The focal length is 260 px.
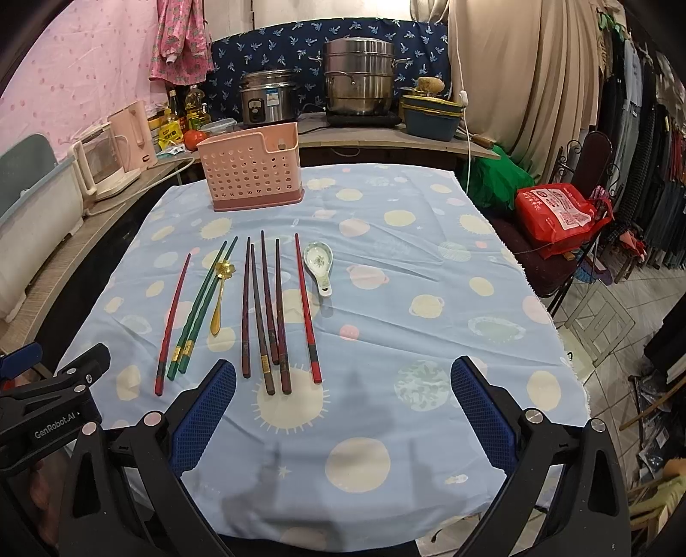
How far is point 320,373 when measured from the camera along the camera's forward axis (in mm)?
234

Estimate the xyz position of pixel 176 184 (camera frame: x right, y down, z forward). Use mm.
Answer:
(-575, -355, 721)

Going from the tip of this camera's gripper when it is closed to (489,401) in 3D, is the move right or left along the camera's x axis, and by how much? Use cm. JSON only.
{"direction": "right", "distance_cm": 4.9}

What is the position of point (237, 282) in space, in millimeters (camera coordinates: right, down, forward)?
(-140, -7, 327)

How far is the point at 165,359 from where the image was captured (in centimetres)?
24.1

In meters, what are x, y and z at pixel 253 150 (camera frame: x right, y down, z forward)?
(-0.157, -0.238, 0.394)

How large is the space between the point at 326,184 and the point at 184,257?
1.049ft

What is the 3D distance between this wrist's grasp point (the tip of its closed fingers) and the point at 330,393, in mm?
111

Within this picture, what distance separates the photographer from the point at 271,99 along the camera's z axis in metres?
0.832

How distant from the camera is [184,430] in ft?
0.209

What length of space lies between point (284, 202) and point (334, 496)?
463mm

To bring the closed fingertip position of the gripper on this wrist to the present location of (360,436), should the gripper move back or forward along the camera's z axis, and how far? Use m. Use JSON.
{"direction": "forward", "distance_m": 0.065}

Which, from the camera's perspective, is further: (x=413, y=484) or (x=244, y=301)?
(x=244, y=301)

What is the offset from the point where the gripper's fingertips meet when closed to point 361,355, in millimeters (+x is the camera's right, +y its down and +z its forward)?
(15, 28, 121)

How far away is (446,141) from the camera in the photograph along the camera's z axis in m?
0.777

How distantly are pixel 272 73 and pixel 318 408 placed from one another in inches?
44.64

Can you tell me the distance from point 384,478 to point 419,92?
122.4 cm

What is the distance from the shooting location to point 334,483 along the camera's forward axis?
0.166 m

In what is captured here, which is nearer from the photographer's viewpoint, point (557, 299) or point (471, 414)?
point (471, 414)

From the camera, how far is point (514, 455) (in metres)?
0.055

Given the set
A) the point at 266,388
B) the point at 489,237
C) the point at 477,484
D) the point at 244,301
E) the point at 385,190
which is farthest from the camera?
the point at 385,190

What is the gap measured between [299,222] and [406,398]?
315 mm

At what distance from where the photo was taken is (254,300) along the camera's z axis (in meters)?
0.302

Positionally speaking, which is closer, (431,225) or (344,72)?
(431,225)

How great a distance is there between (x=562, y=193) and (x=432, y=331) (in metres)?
1.142

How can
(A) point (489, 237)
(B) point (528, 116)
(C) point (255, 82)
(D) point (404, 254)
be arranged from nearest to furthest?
(D) point (404, 254), (A) point (489, 237), (C) point (255, 82), (B) point (528, 116)

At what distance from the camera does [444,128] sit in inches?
28.78
